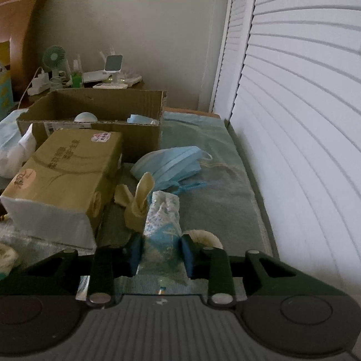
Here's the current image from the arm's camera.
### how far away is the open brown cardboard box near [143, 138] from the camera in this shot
Around 26.3 centimeters.

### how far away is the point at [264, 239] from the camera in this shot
Around 22.1 centimeters.

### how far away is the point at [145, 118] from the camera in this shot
Around 31.3 centimeters.

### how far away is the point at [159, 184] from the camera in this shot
Around 22.7 centimeters.

